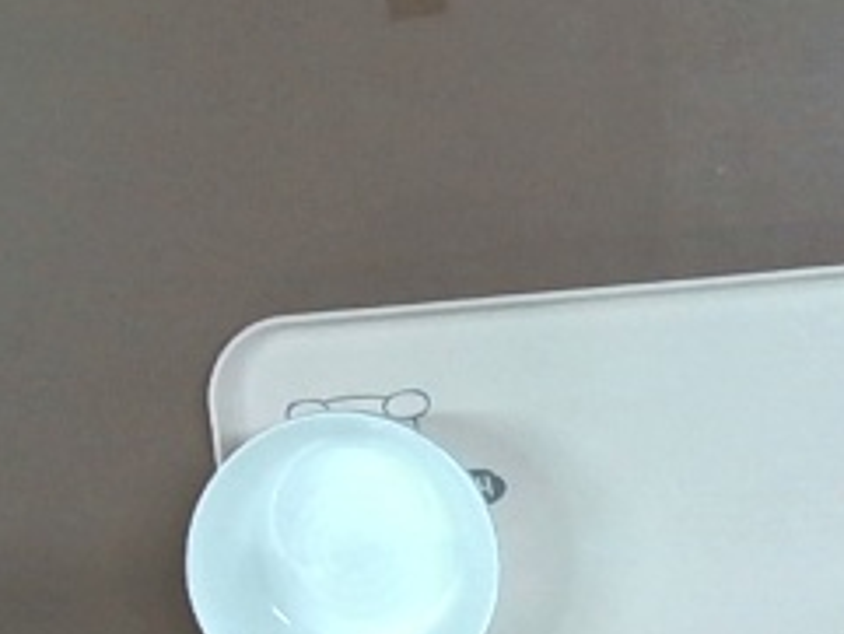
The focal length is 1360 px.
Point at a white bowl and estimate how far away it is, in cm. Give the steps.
Position in the image: (337, 541)
Edge pixels: (187, 565), (499, 565)
Span in the image = 499 - 187 = 312 px
Real span ~ 12.0 cm
Distance = focal length * real span / span in the image = 1360 * 12.0 / 312 = 52.3 cm
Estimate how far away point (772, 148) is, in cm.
55.2
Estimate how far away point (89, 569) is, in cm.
57.4
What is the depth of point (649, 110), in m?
0.548
